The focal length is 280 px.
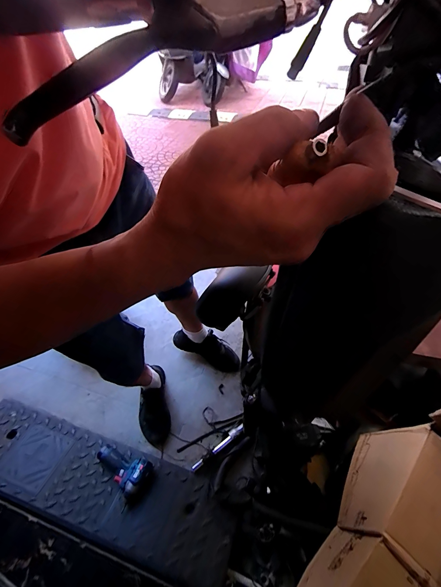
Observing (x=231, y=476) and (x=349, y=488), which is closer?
(x=349, y=488)

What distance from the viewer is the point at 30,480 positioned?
0.903 metres

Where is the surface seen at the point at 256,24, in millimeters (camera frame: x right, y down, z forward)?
(19, -139, 146)

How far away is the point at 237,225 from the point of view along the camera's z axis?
5.85 inches

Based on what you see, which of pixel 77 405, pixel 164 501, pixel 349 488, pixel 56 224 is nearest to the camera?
pixel 56 224

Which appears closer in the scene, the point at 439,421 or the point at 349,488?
the point at 439,421

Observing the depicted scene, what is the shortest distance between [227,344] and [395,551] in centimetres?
76.1

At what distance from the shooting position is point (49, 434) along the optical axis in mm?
1029

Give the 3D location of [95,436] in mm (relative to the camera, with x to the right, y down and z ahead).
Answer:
(-447, 513, 1019)

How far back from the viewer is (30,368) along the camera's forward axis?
1132 millimetres

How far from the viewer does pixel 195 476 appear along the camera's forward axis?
0.946 meters

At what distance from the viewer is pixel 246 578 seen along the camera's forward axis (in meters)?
0.792

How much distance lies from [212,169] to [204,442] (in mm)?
1041

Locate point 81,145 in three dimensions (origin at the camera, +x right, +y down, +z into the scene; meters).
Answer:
(-0.162, -0.173, 0.331)

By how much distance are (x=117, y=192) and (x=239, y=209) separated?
436 millimetres

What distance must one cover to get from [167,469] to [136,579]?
266mm

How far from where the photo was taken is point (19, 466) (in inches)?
37.06

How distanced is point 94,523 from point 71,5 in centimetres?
111.6

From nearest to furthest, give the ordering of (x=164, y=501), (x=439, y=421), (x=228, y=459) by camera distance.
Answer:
(x=439, y=421)
(x=164, y=501)
(x=228, y=459)

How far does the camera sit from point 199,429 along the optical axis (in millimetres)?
1018

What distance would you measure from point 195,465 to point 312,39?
3.444 ft

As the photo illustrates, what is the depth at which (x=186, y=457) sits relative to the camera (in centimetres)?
97.8

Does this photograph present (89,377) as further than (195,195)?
Yes
